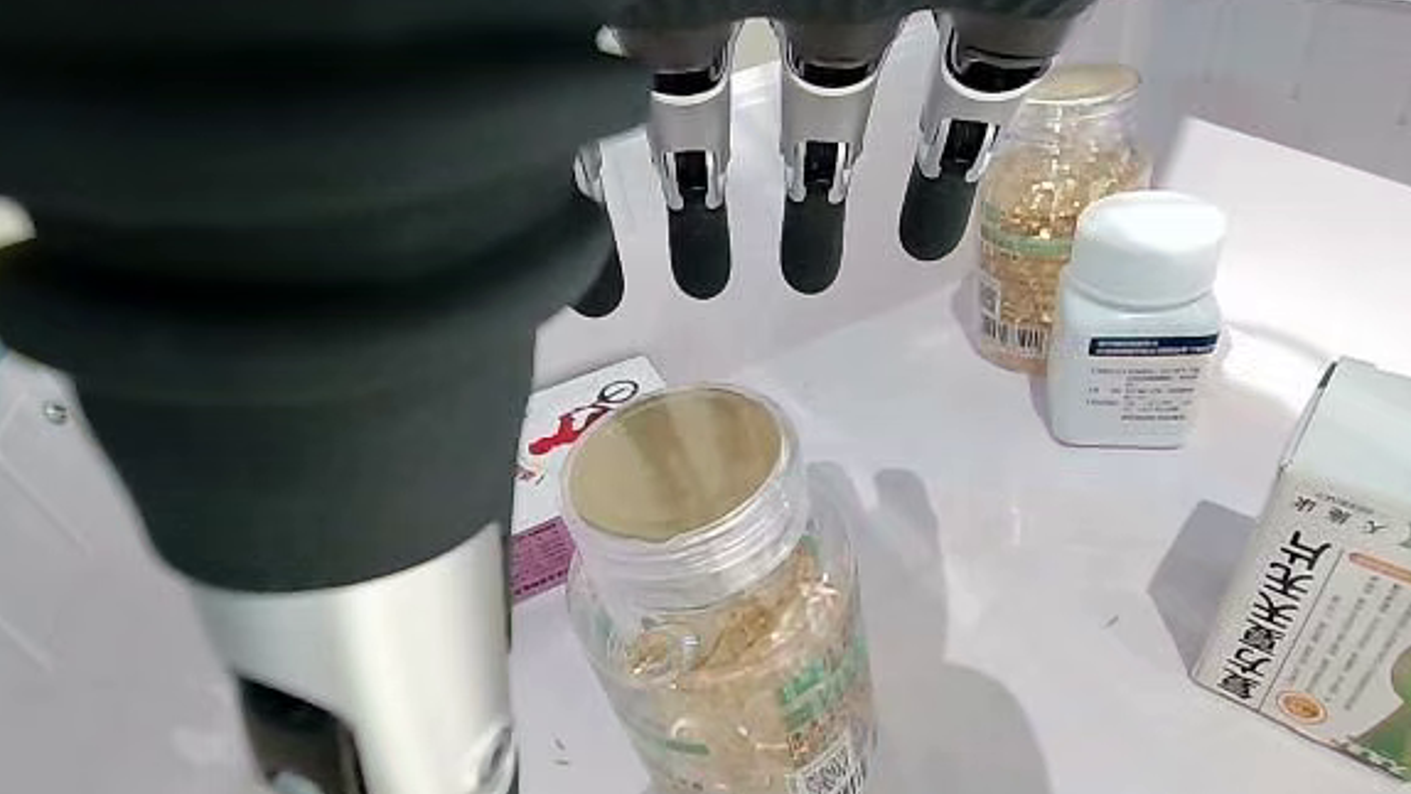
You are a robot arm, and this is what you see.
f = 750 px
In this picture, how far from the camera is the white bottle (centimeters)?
21.7 cm
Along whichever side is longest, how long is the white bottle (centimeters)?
7.8 cm
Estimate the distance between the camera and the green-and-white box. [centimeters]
13.6 cm
